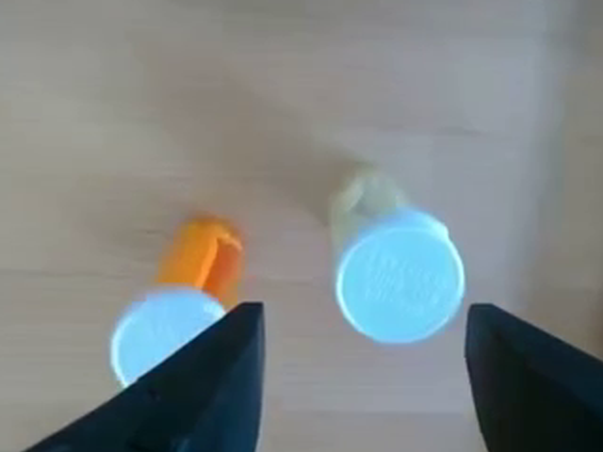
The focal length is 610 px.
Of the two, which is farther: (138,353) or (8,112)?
(8,112)

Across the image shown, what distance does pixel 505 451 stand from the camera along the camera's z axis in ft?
0.290

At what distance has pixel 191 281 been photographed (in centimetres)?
15.1

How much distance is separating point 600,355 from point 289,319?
103 mm

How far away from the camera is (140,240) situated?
183 millimetres

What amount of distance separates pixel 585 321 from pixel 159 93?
0.489ft

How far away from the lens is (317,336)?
194 millimetres

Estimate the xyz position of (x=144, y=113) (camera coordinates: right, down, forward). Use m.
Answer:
(-0.044, -0.031, 0.171)

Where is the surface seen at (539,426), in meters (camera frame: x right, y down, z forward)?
(0.031, 0.026, 0.078)

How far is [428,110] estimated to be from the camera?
17.2cm

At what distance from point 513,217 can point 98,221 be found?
12.4 cm

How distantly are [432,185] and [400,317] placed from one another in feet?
0.217

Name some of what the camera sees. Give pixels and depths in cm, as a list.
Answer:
- cream bottle (392,270): 12.1 cm
- orange bottle (183,294): 12.8 cm

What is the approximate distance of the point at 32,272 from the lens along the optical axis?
0.607 feet

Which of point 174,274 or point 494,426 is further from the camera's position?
point 174,274

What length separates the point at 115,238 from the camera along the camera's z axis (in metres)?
0.182

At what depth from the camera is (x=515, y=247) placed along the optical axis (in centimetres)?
18.6

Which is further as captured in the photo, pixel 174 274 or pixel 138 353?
pixel 174 274
